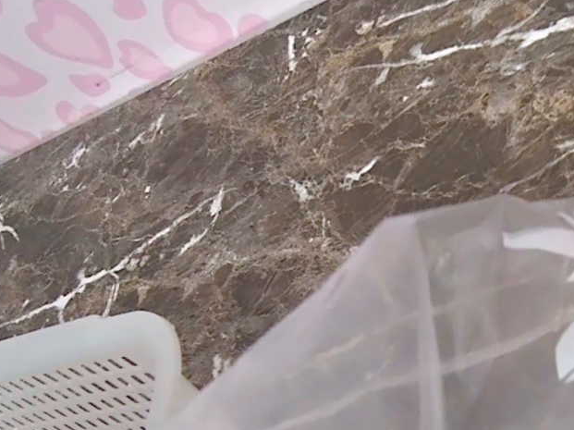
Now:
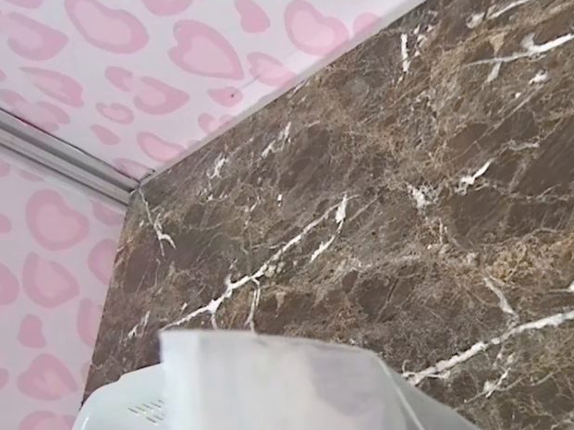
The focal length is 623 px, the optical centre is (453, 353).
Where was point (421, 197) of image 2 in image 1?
[304, 192]
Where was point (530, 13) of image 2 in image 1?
[418, 24]
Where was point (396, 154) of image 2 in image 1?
[279, 150]
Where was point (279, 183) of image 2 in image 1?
[148, 175]
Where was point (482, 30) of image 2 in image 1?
[371, 36]
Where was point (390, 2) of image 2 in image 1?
[278, 6]
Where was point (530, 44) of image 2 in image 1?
[418, 53]
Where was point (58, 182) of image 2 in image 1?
out of view
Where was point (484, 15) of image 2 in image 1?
[374, 23]
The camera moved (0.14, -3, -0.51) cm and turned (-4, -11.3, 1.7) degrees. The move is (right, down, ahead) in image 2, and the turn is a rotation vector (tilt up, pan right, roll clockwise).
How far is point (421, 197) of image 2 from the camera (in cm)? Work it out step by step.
In image 1: (304, 192)
Lens distortion: small, but non-square pixels can throw off triangulation
Estimated depth ~ 44.0 cm
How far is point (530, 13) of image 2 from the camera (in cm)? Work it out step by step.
In image 1: (418, 24)
Lens distortion: small, but non-square pixels can throw off triangulation
Estimated depth ~ 42.0 cm
